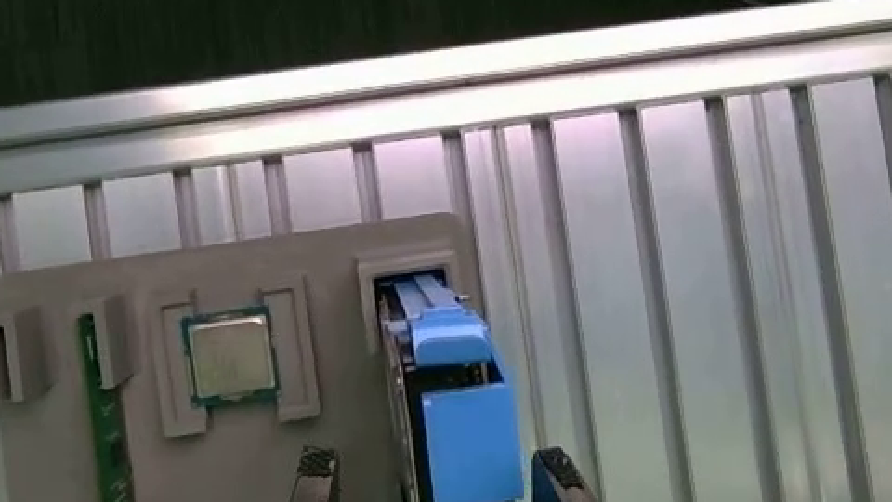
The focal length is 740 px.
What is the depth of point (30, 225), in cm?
31.6
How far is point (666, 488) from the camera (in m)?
0.318
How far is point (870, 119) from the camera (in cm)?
32.8
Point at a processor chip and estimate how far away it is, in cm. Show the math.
Position in the image: (231, 357)
Edge pixels: (224, 313), (237, 399)
Span in the image = √((237 − 224)² + (399 − 313)²) = 87 px
True span ≈ 3.5 cm
Distance = focal length × true span / span in the image = 740 × 3.5 / 87 = 29.8 cm
